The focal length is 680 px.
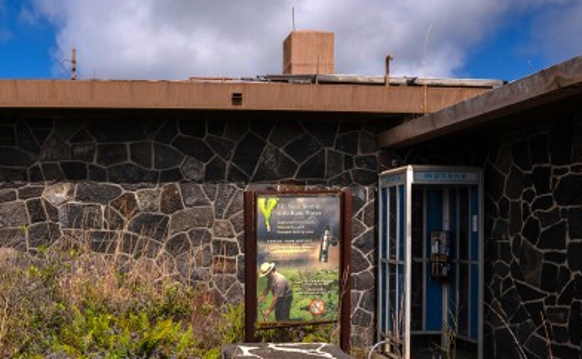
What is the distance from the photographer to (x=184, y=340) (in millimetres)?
4311

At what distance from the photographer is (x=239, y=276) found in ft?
26.3

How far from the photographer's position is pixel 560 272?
23.3ft

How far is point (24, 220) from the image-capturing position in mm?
7521

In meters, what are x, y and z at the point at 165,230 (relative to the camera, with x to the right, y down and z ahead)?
(-1.47, 0.60, 7.93)

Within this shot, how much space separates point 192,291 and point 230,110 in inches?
114

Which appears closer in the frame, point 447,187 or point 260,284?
point 260,284

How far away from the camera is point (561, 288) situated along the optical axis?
23.2 feet

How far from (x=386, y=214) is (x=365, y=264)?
686 millimetres

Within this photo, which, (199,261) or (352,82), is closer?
(199,261)

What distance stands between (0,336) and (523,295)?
544 cm

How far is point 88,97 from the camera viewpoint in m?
7.31

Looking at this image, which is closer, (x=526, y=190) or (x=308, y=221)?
(x=308, y=221)

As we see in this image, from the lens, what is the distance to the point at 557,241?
23.6ft

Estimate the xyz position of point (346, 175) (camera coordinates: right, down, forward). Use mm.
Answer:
(632, -30, 8600)

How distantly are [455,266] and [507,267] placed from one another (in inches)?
37.1

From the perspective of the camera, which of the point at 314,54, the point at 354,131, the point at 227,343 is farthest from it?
the point at 314,54

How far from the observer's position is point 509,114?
6817mm

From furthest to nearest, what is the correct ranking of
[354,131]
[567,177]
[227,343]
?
1. [354,131]
2. [567,177]
3. [227,343]

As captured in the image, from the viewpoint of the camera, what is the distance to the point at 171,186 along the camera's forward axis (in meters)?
8.00

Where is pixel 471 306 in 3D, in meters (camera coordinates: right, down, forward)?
(2.04, 1.50, 8.43)

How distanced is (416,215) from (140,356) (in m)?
5.51

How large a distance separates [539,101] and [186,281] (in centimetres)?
391
